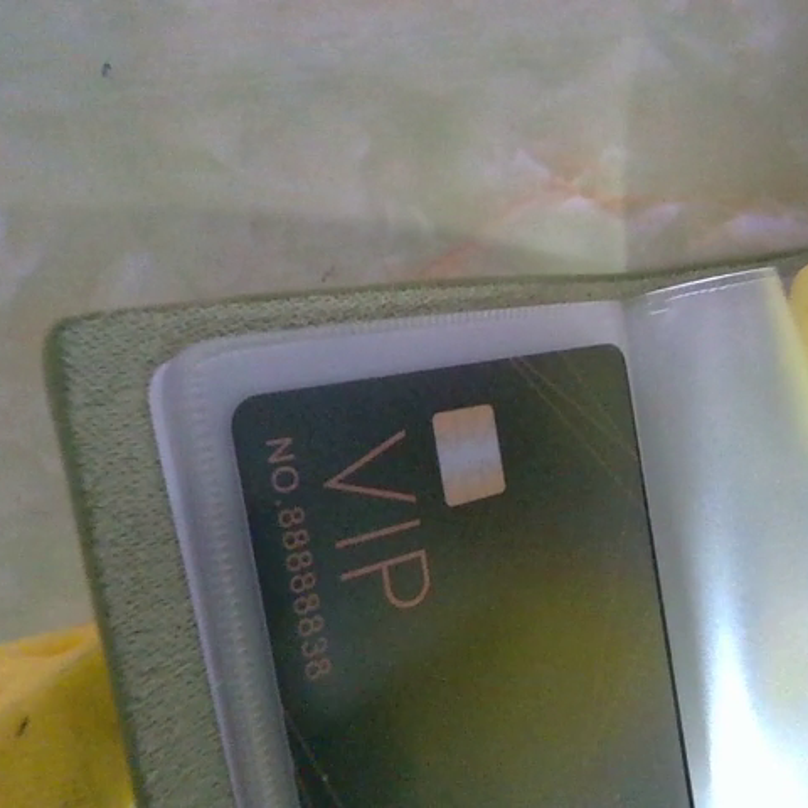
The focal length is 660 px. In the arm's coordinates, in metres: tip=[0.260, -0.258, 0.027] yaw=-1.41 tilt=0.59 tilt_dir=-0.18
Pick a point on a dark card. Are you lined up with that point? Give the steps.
Dark card: at (457, 590)
Going straight down, the gripper lands at: (497, 610)
Offset right in the image ≈ -0.007 m
Offset up in the image ≈ 0.005 m
Image right, in the arm's axes = (cos(yaw), sin(yaw)) = (cos(-1.41), sin(-1.41)) = (0.160, -0.987)
Image up, in the arm's axes = (-sin(yaw), cos(yaw)) = (0.987, 0.160)
Move = offset right × image right + offset up × image up = -0.007 × (0.160, -0.987) + 0.005 × (0.987, 0.160) = (0.004, 0.008) m
Goal = tip + move = (0.260, -0.258) + (0.004, 0.008) = (0.264, -0.250) m
Distance to move = √(0.004² + 0.008²) = 0.009 m
Lined up (within 0.02 m)? 0.009 < 0.02, so yes
